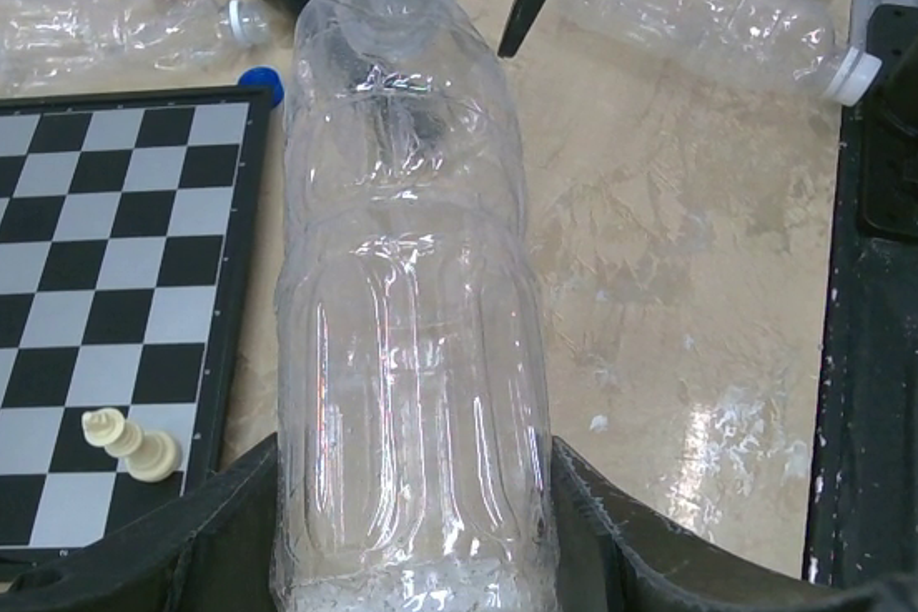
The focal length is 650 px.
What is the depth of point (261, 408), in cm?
35.3
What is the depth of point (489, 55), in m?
0.172
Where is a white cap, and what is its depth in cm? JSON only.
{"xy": [860, 67], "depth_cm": 38.8}
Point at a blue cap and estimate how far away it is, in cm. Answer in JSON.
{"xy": [261, 75], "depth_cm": 44.7}
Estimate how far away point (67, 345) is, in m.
0.353
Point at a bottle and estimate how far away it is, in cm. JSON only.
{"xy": [416, 561], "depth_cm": 11.2}
